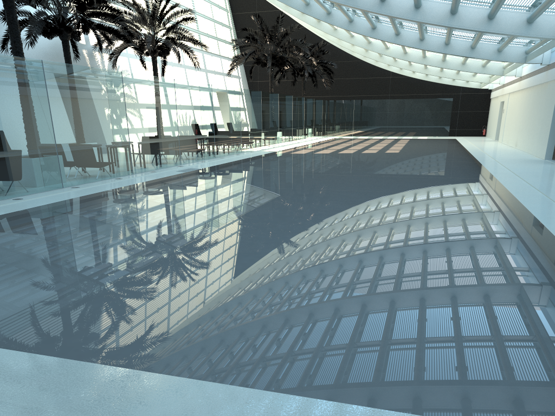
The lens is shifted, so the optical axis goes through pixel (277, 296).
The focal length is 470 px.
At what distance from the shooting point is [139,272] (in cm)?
502

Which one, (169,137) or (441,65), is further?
(441,65)

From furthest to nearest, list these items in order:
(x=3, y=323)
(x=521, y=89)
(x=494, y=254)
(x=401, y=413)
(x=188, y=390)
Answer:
1. (x=521, y=89)
2. (x=494, y=254)
3. (x=3, y=323)
4. (x=188, y=390)
5. (x=401, y=413)

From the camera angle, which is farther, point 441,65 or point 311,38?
point 311,38

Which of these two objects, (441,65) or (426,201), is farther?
(441,65)

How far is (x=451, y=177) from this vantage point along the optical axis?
12.5 meters

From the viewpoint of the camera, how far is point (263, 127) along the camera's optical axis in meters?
23.3

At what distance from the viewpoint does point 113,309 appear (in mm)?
4071

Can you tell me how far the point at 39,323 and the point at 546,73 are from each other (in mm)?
20138

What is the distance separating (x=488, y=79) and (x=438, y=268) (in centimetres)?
2860

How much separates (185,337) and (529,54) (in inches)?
761

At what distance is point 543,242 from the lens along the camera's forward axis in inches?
239

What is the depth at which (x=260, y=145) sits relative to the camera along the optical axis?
2326 centimetres

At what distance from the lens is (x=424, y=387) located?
9.37 ft

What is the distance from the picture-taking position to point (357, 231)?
6.73 meters

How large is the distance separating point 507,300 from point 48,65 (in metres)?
10.3

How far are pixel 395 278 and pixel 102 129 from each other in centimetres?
993

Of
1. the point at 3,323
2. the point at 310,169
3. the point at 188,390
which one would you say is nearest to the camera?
the point at 188,390

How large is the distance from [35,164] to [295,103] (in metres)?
21.2

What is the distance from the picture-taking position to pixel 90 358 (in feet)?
10.6

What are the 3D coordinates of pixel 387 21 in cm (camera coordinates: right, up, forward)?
(426, 1067, 1836)

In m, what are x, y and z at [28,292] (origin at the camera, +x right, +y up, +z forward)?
(-2.36, 0.03, 4.48)

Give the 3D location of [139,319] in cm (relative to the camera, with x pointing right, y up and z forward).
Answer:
(-113, -19, 386)
